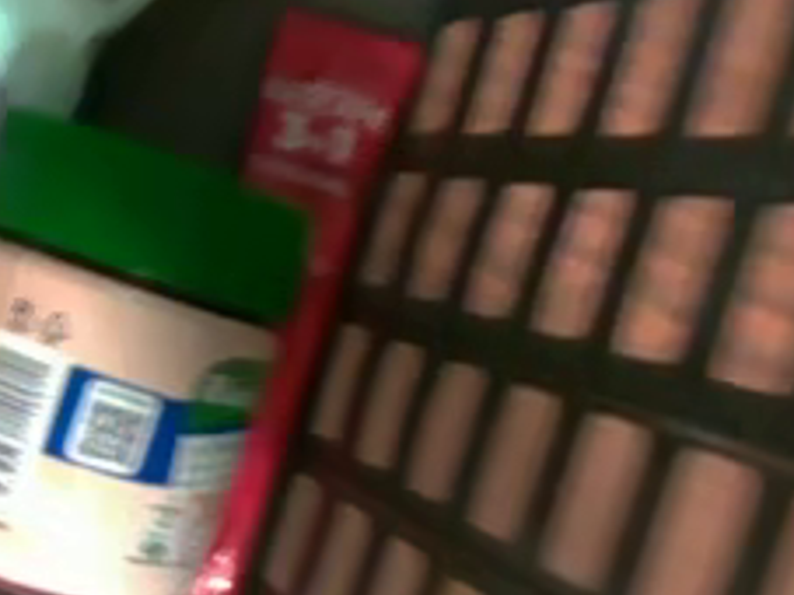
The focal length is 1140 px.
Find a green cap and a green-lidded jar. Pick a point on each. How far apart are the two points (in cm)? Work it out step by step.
Green cap: at (96, 197), depth ≈ 20.1 cm
Green-lidded jar: at (120, 295), depth ≈ 20.1 cm
Offset across the image ≈ 1.8 cm
Depth offset = 20.1 − 20.1 = 0.0 cm
Total distance = √(offset across the image² + depth offset²) = √(1.8² + 0.0²) = 1.8 cm
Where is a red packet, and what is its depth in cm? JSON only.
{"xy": [344, 71], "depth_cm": 26.6}
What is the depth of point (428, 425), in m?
0.225
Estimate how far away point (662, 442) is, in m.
0.168
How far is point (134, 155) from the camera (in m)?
0.201
